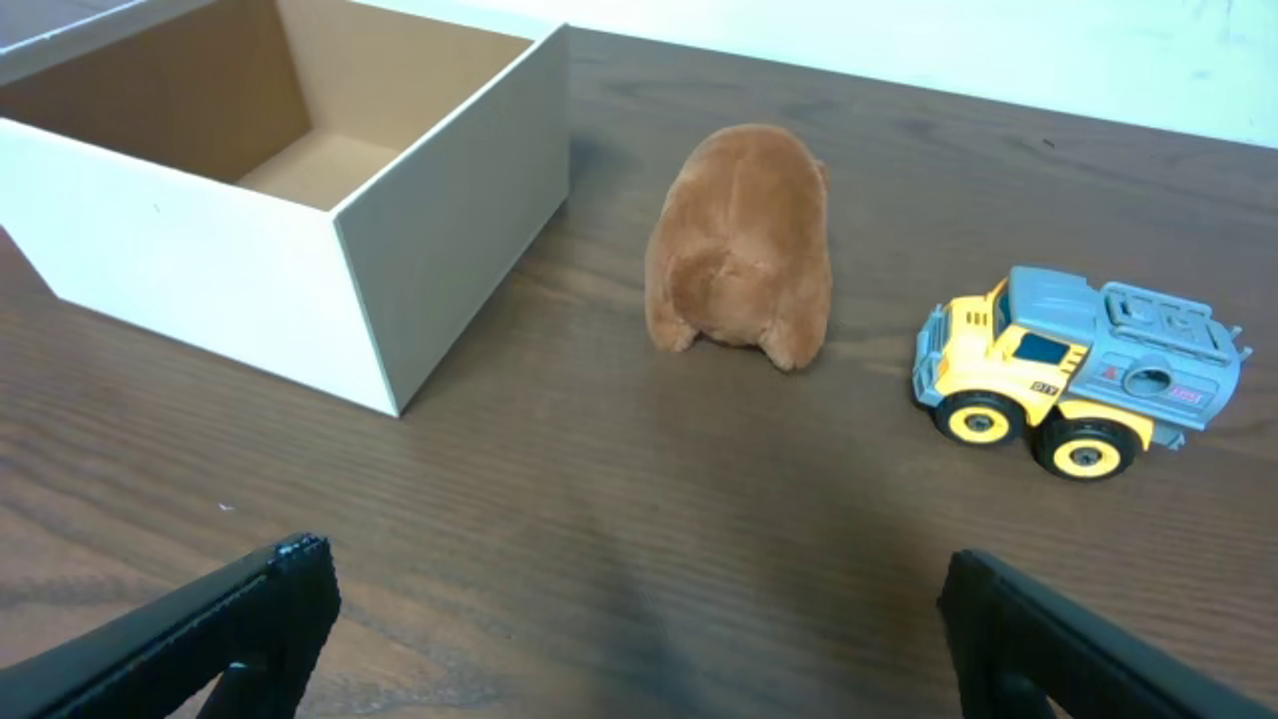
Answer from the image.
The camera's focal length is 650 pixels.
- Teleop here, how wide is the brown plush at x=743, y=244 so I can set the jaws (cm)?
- 7.7cm
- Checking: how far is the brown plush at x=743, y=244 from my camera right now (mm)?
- 266mm
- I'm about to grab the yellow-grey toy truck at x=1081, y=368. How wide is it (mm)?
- 76mm
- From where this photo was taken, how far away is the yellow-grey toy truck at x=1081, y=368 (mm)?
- 243mm
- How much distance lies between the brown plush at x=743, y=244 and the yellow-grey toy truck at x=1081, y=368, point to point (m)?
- 0.136m
